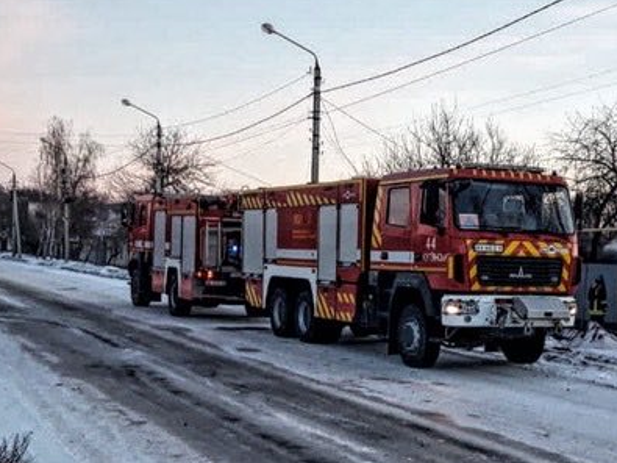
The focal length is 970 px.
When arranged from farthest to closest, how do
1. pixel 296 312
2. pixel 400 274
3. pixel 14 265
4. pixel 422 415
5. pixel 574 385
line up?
pixel 14 265, pixel 296 312, pixel 400 274, pixel 574 385, pixel 422 415

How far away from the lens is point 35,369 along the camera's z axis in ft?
42.7

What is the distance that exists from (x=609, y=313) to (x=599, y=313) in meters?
0.28

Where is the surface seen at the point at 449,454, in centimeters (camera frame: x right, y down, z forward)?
(117, 186, 790)

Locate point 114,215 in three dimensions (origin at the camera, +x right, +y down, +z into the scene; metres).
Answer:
(-15.41, -1.22, 80.66)

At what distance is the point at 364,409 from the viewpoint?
10163 mm

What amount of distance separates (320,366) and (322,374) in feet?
2.88

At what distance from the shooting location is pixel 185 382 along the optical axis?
12003 mm

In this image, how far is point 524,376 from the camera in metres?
13.0

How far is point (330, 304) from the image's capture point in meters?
16.6

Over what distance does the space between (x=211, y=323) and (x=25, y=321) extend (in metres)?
3.92

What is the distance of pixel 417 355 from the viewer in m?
13.8

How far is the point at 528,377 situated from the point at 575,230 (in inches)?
100.0

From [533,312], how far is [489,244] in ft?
3.82

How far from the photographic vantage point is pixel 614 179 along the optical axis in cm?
3182

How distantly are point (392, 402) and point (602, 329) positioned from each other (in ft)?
25.7

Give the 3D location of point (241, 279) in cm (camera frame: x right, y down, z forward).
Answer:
(-156, 114, 2322)

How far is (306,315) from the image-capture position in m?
17.7

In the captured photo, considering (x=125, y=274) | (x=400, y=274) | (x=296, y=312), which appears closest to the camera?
(x=400, y=274)

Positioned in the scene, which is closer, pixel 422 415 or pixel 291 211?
pixel 422 415

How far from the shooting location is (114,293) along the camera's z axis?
1297 inches

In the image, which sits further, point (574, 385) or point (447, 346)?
point (447, 346)
